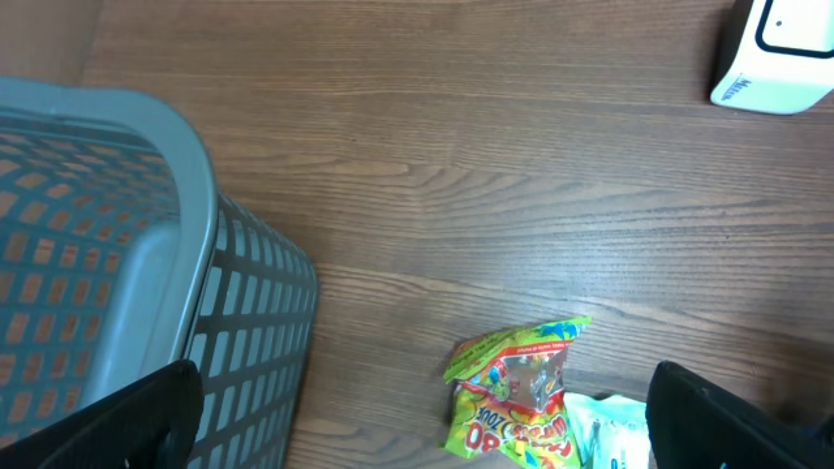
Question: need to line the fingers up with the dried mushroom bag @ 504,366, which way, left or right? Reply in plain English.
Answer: right

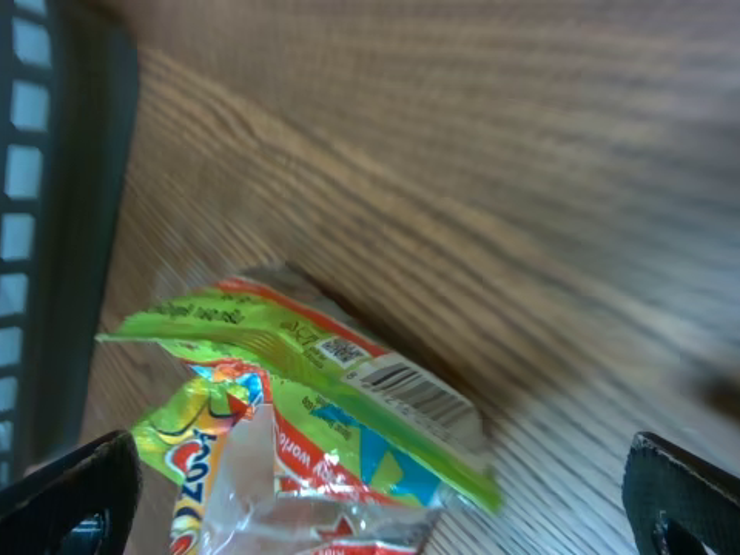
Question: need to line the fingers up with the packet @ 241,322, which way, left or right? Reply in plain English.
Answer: left

